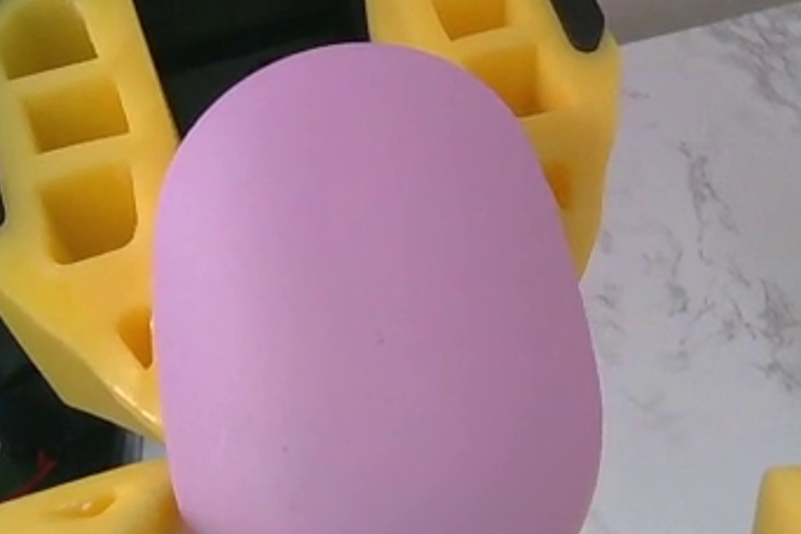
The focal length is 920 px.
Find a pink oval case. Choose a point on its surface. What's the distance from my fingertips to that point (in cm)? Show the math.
Where the fingertips would meet: pixel (491, 493), depth ≈ 9.4 cm
Pink oval case: pixel (380, 404), depth ≈ 7.9 cm
Ahead = object depth − fingertip depth = 7.9 − 9.4 = -1.5 cm
Right of the fingertips ≈ -1.0 cm
Down from the fingertips ≈ -1.3 cm
Straight-line distance = √(ahead² + right² + down²) = √((-1.5)² + (-1.0)² + (-1.3)²) = 2.2 cm
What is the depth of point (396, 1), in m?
0.121
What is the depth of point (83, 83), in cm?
11.3
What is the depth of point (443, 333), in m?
0.082
